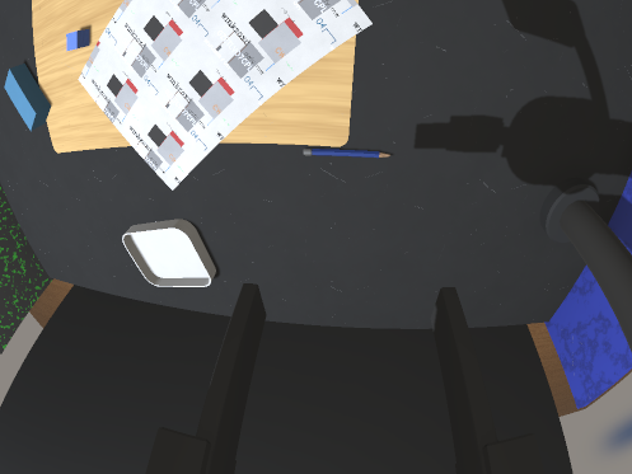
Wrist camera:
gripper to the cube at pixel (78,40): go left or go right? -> left
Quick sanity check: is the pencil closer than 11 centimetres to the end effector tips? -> nope
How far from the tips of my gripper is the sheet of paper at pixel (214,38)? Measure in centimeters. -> ~26.9 centimetres
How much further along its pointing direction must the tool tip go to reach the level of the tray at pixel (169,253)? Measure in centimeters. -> ~20.7 centimetres
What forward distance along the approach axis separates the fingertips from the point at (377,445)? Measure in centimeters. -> ~2.7 centimetres
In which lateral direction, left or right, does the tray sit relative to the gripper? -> left
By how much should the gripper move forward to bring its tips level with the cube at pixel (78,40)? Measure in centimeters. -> ~18.9 centimetres
